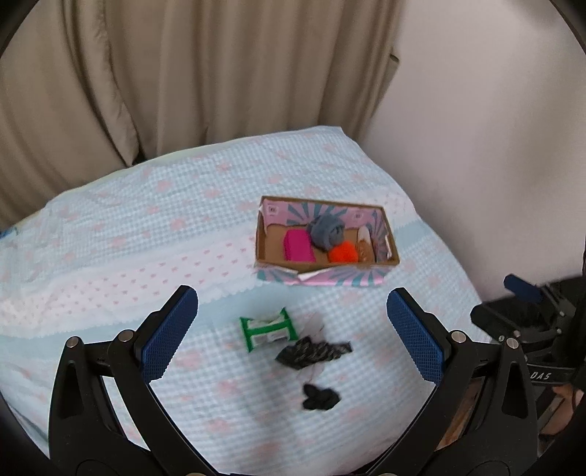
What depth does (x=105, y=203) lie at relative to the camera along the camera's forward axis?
0.570 meters

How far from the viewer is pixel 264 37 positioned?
54.0 cm

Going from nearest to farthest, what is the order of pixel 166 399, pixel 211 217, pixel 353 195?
pixel 166 399, pixel 211 217, pixel 353 195

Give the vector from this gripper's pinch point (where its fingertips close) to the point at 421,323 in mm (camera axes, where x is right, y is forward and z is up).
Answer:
(52, -56, -4)

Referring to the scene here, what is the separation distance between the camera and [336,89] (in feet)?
2.743

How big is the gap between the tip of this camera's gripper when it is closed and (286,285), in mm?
408

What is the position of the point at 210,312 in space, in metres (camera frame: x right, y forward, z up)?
(-0.188, 0.461, -0.191)

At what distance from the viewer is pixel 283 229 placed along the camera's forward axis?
603 millimetres

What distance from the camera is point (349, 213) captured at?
1.863ft

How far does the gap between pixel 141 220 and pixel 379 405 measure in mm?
784

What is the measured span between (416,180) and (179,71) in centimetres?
100.1

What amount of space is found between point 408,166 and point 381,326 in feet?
2.353

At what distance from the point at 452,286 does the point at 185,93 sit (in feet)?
3.427

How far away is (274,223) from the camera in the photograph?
597 mm

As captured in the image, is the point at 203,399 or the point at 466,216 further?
the point at 466,216

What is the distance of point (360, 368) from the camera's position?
412 mm

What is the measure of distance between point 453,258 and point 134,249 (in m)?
0.982

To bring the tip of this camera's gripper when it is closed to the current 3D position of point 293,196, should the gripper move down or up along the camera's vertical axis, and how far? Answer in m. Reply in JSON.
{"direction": "up", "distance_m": 0.134}

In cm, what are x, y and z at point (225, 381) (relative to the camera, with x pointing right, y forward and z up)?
(-14.1, 37.4, -31.8)

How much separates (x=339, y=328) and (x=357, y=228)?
0.897 feet

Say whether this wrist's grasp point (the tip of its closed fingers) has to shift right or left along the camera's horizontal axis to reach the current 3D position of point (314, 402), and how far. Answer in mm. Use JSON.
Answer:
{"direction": "right", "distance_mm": 43}

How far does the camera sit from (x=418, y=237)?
0.663 m

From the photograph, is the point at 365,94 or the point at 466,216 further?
the point at 365,94

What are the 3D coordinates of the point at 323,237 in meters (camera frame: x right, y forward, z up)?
(0.071, 0.526, -0.024)

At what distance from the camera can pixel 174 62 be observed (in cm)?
48.6

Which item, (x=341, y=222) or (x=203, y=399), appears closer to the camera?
(x=203, y=399)

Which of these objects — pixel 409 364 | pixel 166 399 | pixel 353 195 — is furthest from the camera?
pixel 353 195
